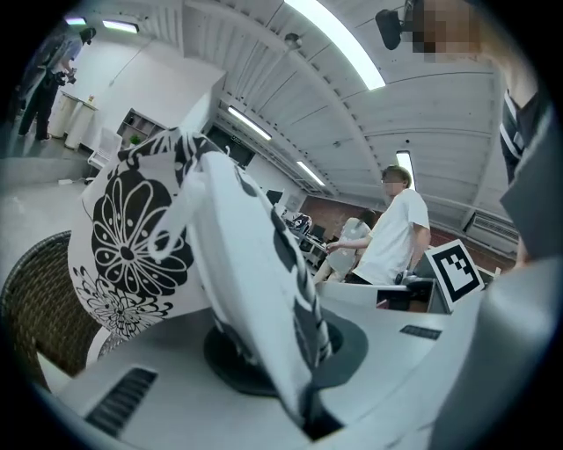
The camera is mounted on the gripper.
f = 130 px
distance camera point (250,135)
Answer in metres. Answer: 3.840 m.
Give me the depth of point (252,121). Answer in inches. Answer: 98.9 in.
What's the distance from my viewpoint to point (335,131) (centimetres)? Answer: 217.8 cm.
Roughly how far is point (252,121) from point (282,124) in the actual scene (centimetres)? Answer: 72.4 cm.
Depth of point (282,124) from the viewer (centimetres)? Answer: 276.2 cm.
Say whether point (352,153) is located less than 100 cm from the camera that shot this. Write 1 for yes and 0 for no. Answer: 0
